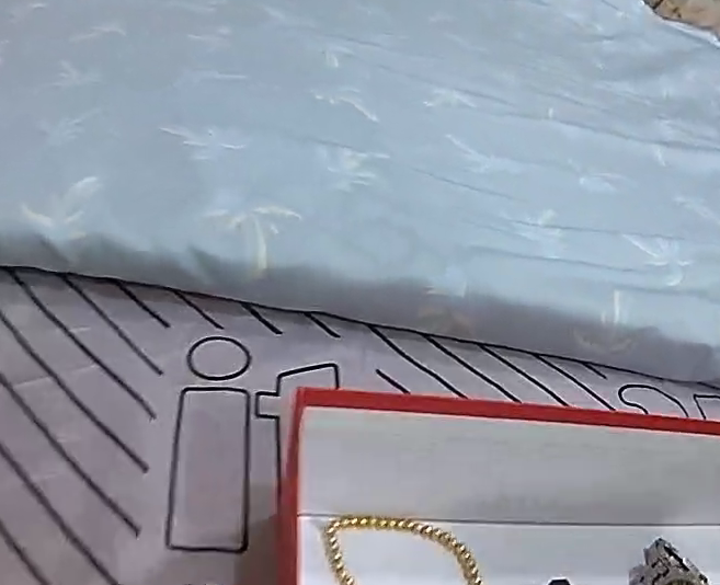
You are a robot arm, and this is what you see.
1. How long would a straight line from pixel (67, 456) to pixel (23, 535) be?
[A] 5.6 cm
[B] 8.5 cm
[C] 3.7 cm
C
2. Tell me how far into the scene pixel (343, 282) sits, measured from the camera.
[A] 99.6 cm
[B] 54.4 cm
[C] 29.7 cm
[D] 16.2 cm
C
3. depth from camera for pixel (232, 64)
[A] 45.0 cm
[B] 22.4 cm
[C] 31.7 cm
A
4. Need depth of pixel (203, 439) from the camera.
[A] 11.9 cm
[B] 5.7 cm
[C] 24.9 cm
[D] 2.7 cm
C
